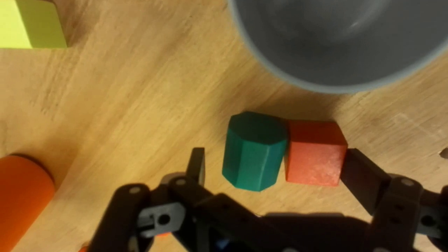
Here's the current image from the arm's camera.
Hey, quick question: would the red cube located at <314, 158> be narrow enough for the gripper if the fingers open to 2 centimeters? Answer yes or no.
no
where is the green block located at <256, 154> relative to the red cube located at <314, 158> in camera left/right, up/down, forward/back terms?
3.5 centimeters left, 0.3 centimeters up, 0.3 centimeters back
